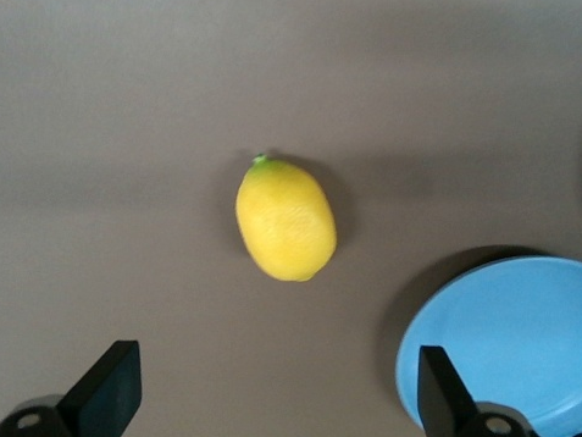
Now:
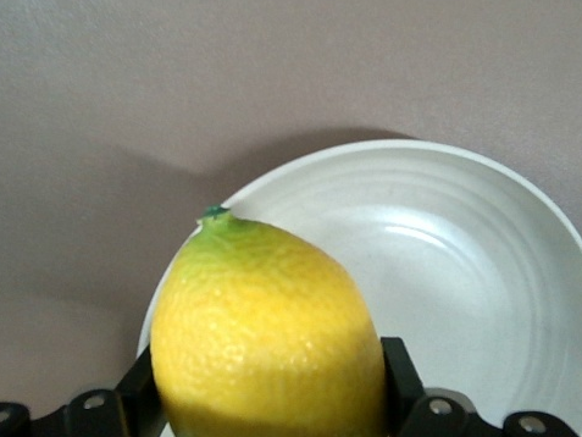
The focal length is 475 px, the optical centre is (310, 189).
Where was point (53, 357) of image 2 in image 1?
[552, 200]
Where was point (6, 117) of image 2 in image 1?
[515, 76]
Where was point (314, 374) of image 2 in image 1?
out of view
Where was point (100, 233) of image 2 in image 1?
[572, 124]
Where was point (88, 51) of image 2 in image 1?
[555, 24]
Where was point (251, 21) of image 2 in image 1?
out of view
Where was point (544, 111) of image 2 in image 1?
out of view
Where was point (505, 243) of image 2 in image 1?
out of view
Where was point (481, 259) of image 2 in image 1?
out of view
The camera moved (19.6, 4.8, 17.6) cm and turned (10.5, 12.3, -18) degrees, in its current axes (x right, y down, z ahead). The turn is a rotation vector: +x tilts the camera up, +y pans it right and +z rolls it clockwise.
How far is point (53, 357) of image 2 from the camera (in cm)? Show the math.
Same point in image 1: (552, 200)
Lens distortion: small
With the camera's turn undone = (552, 200) rotated by (-10.5, -12.3, 18) degrees = (414, 339)
Parallax in x = 414 - 53 = 361 px
Pixels from centre = 414 - 310 = 104 px
Depth = (focal length * move right - pixels from centre * move ahead) / parallax = (475 * 19.6 - 104 * 17.6) / 361 = (9310 - 1830.4) / 361 = 7479.6 / 361 = 20.7 cm
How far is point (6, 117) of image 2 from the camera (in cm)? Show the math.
Same point in image 1: (515, 76)
Lens distortion: small
With the camera's turn undone = (515, 76) rotated by (-10.5, -12.3, 18) degrees = (411, 216)
Parallax in x = 411 - 6 = 405 px
Pixels from centre = 411 - 310 = 101 px
Depth = (focal length * move right - pixels from centre * move ahead) / parallax = (475 * 19.6 - 101 * 17.6) / 405 = (9310 - 1777.6) / 405 = 7532.4 / 405 = 18.6 cm
